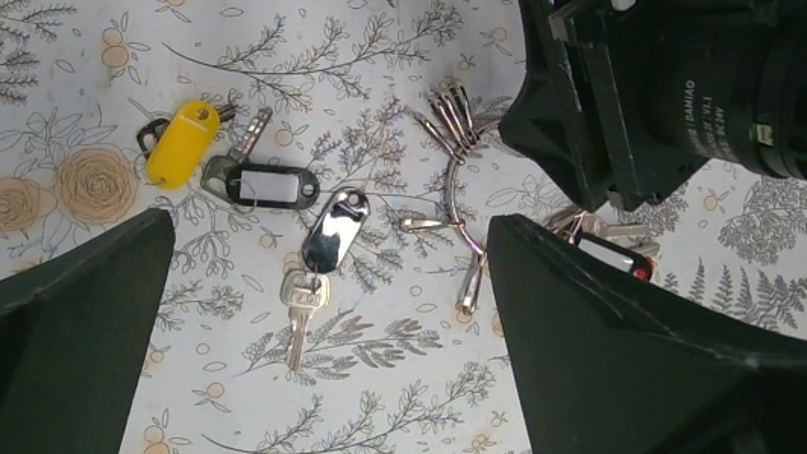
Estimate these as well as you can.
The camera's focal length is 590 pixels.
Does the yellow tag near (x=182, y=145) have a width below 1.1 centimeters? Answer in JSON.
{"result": false}

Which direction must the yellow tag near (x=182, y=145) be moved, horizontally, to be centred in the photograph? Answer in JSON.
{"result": "right"}

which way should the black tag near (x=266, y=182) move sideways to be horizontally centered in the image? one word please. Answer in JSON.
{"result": "right"}

